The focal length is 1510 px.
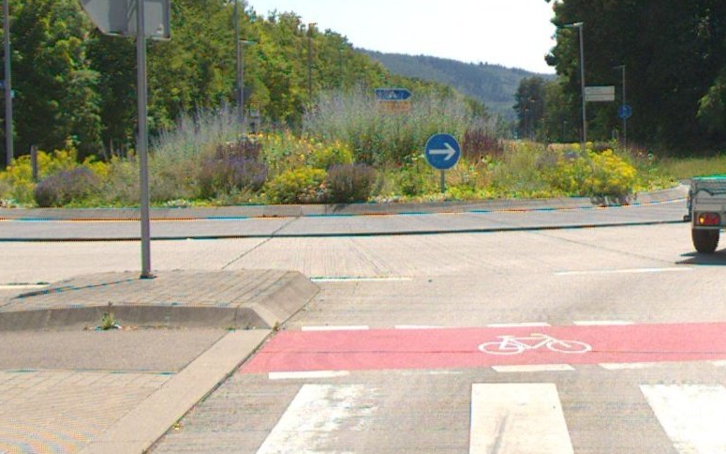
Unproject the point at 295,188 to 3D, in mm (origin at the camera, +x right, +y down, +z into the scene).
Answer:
(-1043, -585, 24293)

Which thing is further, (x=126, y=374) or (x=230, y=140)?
(x=230, y=140)

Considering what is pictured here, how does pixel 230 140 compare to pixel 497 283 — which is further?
pixel 230 140

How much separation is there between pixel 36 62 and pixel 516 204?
52.2 meters

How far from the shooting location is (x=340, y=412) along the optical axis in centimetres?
831

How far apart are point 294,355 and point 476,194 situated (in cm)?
1443

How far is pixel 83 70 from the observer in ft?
249

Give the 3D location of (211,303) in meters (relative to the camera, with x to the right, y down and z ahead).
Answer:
(-1.15, 0.56, 12.04)

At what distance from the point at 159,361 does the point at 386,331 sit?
1973 mm

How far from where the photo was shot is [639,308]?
12720 mm

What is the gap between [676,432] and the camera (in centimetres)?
756

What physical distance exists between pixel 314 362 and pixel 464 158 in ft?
56.6

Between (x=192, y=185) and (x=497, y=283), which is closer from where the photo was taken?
(x=497, y=283)

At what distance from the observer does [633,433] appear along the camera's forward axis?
7.55 metres

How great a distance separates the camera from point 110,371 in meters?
9.68

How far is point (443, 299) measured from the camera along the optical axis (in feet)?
44.8

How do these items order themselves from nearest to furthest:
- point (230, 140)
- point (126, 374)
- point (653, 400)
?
point (653, 400), point (126, 374), point (230, 140)

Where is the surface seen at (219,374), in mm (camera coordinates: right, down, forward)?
(-851, 847, 9471)

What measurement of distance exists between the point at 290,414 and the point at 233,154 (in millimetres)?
18826

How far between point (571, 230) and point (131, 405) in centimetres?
1257

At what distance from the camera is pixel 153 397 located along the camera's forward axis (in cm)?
877

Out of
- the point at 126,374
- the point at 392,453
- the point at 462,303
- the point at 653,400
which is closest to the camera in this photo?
the point at 392,453

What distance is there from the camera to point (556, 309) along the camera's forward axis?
12.8m
